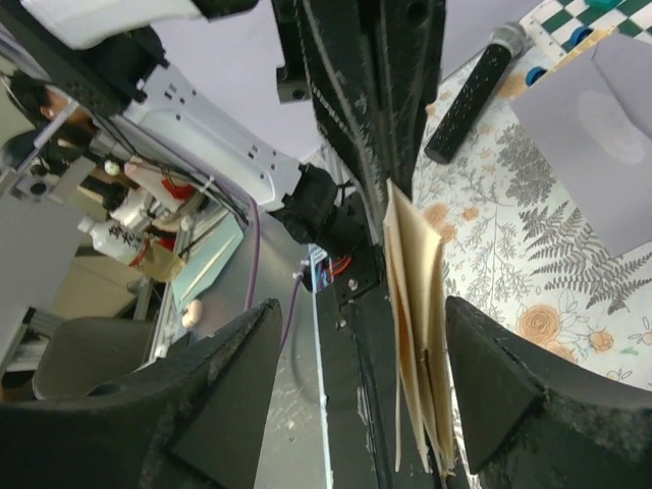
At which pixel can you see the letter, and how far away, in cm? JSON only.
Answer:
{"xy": [416, 336], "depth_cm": 13.0}

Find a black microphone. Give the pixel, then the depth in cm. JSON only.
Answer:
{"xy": [469, 102], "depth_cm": 59.3}

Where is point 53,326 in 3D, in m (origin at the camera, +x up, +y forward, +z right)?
(-0.395, 2.218, -1.302)

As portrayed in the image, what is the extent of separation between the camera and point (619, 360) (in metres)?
0.34

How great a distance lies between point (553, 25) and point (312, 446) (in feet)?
2.13

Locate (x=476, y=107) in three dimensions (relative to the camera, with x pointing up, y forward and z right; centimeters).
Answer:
(19.0, 59.6, 20.9)

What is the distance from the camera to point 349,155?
0.20 metres

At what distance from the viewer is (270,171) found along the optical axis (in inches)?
20.82

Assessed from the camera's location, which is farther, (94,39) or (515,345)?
(94,39)

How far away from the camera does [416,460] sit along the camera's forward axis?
0.42 meters

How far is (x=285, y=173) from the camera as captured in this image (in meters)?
0.55

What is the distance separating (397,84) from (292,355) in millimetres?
517

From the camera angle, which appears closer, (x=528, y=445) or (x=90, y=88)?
(x=528, y=445)

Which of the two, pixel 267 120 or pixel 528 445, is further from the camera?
pixel 267 120

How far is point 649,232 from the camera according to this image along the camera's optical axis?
368mm

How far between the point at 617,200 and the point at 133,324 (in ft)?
5.48

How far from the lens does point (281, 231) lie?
0.83m

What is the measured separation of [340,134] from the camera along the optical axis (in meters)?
0.20

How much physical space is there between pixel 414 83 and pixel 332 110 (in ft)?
0.16
